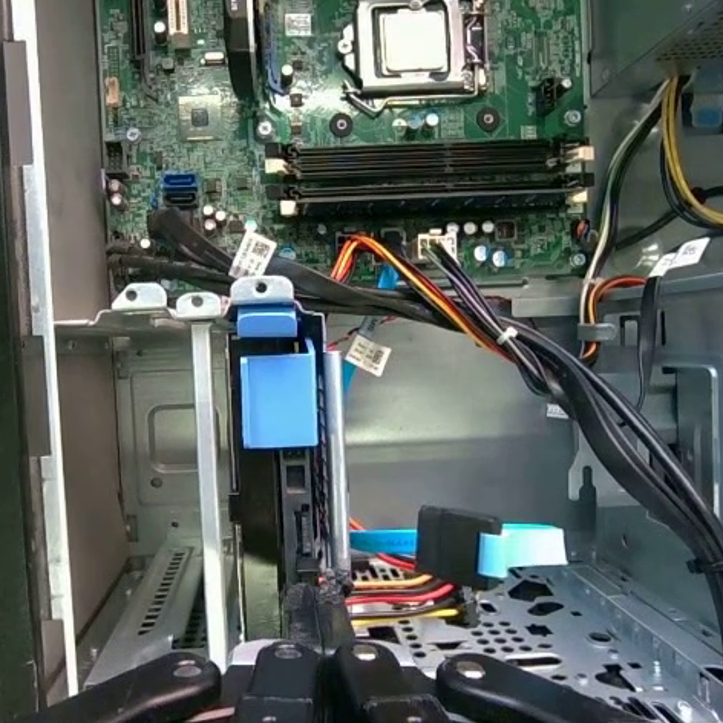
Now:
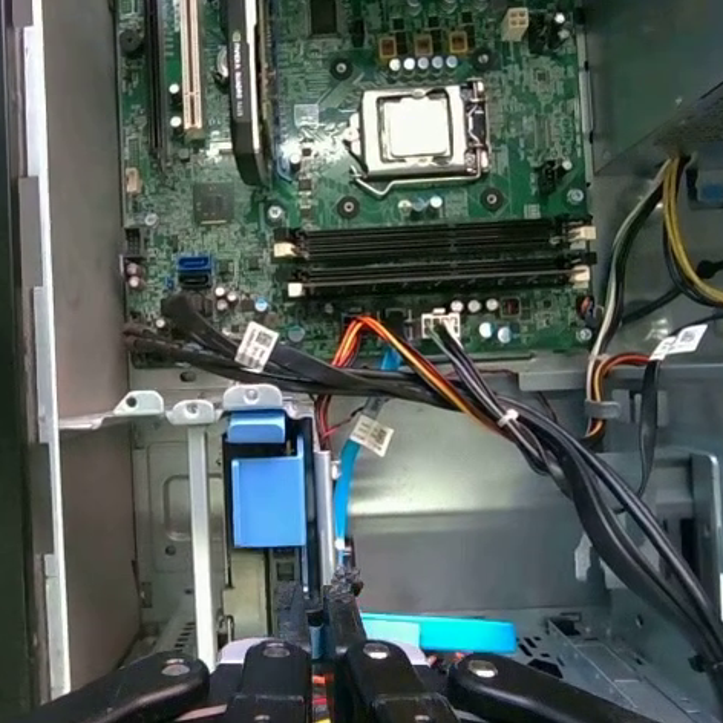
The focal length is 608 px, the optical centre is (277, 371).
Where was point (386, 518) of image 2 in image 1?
[378, 447]
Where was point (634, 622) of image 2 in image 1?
[620, 543]
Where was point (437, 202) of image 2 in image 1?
[433, 121]
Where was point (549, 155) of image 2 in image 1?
[547, 74]
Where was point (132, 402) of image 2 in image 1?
[132, 295]
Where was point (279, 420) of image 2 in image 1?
[290, 313]
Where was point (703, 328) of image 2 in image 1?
[706, 241]
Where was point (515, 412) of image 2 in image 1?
[514, 330]
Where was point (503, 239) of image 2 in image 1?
[499, 160]
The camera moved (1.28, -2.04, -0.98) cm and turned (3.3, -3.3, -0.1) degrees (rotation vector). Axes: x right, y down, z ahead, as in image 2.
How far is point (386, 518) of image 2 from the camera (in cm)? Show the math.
In image 1: (378, 447)
Lens distortion: small
Corrected for the turn = (378, 447) rotated by (-3.3, 3.3, 0.1) degrees = (415, 484)
Shift in y = 484 - 518 = -34 px
Pixels from centre = 484 - 371 = 113 px
Depth = (focal length * move down - pixels from centre * move ahead) / shift = (608 * (-2.04) - 113 * (-0.98)) / (-34) = (-1240.32 - (-110.74)) / (-34) = -1129.58 / (-34) = 33.2 cm
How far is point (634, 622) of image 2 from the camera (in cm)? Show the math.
In image 1: (620, 543)
Lens distortion: small
Corrected for the turn = (620, 543) rotated by (-3.3, 3.3, 0.1) degrees = (674, 589)
Shift in x = 674 - 634 = 40 px
Pixels from centre = 674 - 277 = 397 px
Depth = (focal length * move right - pixels from centre * move ahead) / shift = (608 * 1.28 - 397 * (-0.98)) / 40 = (778.24 - (-389.06)) / 40 = 1167.3 / 40 = 29.2 cm
